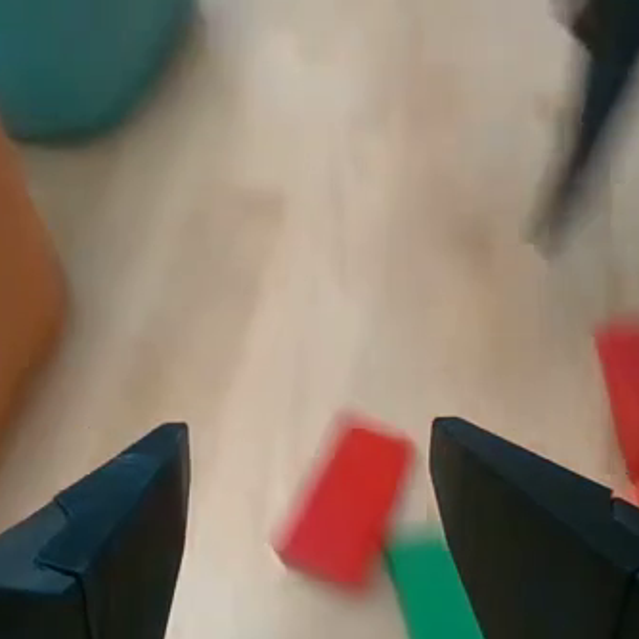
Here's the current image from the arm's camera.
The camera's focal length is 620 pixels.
> How much is the width of the red block near [330, 546] (meters)? Roughly is fine. Format: JSON
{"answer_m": 0.03}
> What depth does the camera see the green bar near [440, 622] at (meters)? Roughly is fine. Format: JSON
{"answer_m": 0.19}
